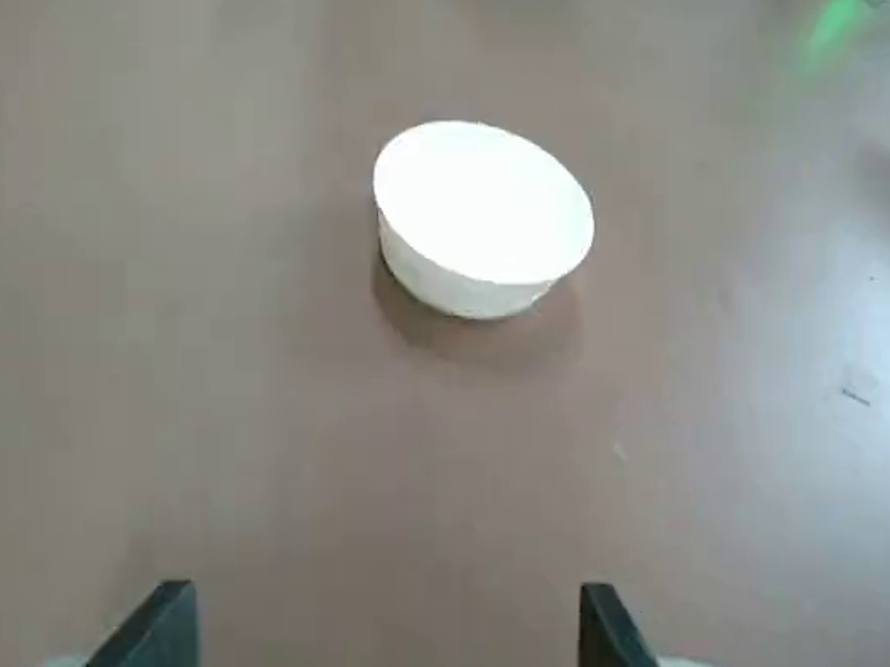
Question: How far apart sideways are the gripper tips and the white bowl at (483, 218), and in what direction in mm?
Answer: 36 right

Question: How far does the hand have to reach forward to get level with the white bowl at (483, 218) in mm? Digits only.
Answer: 221

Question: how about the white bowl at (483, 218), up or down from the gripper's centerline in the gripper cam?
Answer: up

